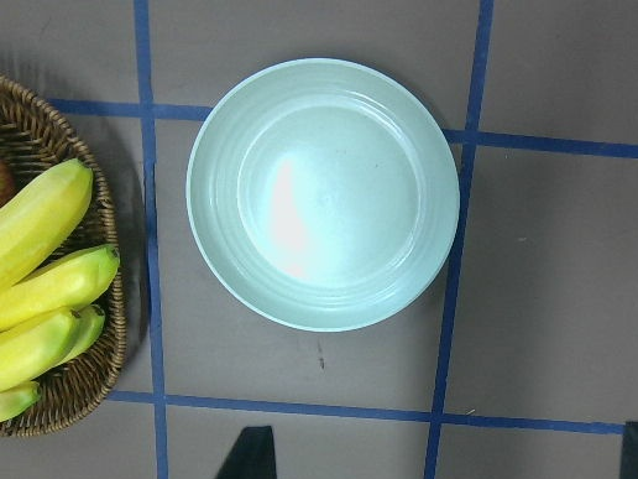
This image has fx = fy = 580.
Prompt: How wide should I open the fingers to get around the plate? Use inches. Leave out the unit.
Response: 8

